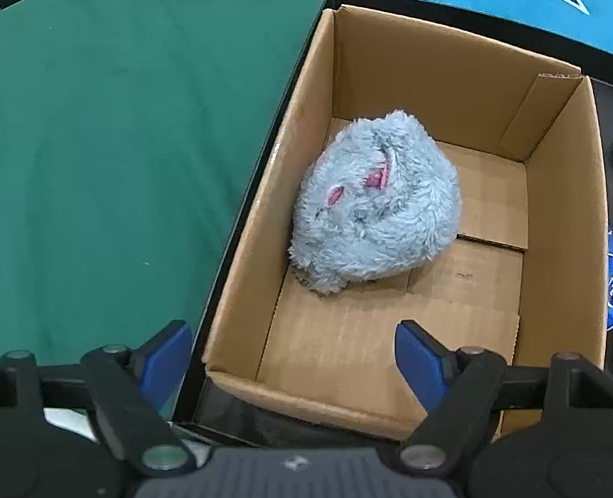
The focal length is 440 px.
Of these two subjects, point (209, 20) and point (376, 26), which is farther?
point (209, 20)

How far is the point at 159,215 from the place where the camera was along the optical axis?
283 mm

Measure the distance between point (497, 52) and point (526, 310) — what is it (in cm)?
14.1

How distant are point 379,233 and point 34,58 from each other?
390mm

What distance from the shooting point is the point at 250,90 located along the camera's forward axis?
31.9 centimetres

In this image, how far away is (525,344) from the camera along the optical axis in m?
0.217

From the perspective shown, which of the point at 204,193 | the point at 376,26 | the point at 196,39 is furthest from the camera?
the point at 196,39

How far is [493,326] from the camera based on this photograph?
0.756 ft

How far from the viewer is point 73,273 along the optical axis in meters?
0.270

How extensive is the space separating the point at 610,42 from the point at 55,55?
558 mm

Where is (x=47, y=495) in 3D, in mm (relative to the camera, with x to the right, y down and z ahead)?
(-35, 35, 46)

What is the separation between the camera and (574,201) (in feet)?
0.624

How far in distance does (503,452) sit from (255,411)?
0.614 feet

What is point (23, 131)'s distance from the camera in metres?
0.320

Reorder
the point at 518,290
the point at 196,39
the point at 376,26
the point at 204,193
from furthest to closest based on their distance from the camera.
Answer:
the point at 196,39 > the point at 204,193 > the point at 518,290 > the point at 376,26

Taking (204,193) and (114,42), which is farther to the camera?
(114,42)

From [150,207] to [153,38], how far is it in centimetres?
17.6

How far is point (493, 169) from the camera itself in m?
0.265

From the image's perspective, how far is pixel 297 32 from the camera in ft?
1.120

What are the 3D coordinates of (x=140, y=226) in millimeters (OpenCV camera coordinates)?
(-111, -14, 281)

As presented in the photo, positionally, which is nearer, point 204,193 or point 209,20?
point 204,193

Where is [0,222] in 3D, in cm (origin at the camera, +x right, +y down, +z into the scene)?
(-24.1, -1.7, 28.8)

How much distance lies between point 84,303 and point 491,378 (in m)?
0.255
